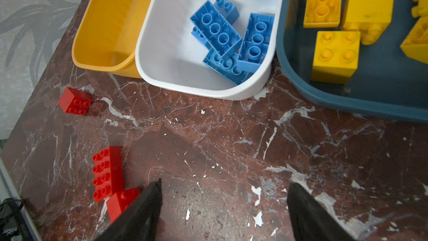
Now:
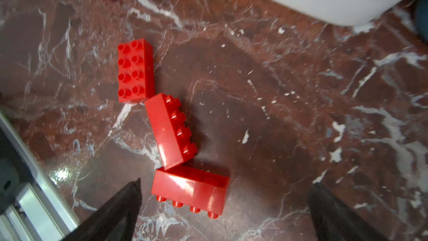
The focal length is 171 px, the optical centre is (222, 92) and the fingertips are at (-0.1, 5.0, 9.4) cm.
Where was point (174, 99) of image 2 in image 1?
[130, 192]
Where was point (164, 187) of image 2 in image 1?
out of view
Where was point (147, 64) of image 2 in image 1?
[113, 164]
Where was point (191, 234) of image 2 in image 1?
out of view
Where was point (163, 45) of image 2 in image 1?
[127, 143]
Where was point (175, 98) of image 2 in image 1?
[134, 189]
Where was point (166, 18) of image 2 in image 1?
[127, 121]
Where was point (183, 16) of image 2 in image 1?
[138, 117]
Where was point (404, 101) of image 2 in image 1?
[304, 154]
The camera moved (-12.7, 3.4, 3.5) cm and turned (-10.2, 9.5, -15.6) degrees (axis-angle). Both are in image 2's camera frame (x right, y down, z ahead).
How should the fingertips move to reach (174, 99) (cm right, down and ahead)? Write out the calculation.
In image 1: (130, 192)
Lens distortion: small
Without the rotation = (130, 192) rotated by (10.2, -9.5, 15.6) degrees = (77, 132)
Shift in x = 77 - 174 = -97 px
Pixels from centre = 77 - 222 = -145 px
Depth = (focal length * move right - pixels from centre * move ahead) / shift = (171 * (-12.7) - (-145) * 3.5) / (-97) = (-2171.7 - (-507.5)) / (-97) = -1664.2 / (-97) = 17.2 cm
Right of the camera = (x - centre x) * depth / focal length = (174 - 222) * 17.2 / 171 = -4.8 cm
Down from the camera = (y - centre y) * depth / focal length = (99 - 92) * 17.2 / 171 = 0.7 cm
From the fingertips = (right, down, depth) - fingertips = (-4.8, 0.7, 17.2) - (-0.1, 5.0, 9.4) = (-4.7, -4.3, 7.8) cm
Between the fingers? no
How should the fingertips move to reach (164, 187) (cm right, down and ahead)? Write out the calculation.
In image 1: out of view, so can't triangulate
Depth: about 14.7 cm
Right of the camera: about -5.0 cm
Down from the camera: about 7.6 cm
From the fingertips = (right, down, depth) - fingertips = (-5.0, 7.6, 14.7) - (-0.1, 5.0, 9.4) = (-4.9, 2.6, 5.3) cm
Between the fingers? no
